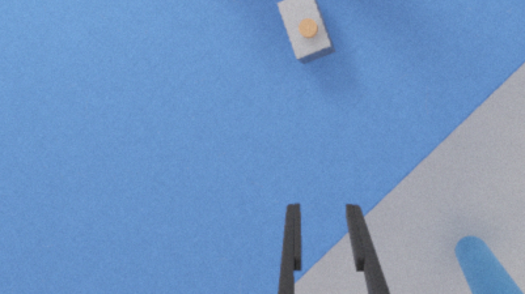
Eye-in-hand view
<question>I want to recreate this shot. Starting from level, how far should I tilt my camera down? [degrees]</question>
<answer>73</answer>
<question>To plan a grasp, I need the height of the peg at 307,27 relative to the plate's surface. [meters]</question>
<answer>0.007</answer>
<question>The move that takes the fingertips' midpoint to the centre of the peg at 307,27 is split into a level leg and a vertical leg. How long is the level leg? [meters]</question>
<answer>0.142</answer>
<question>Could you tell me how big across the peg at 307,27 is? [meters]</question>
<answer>0.018</answer>
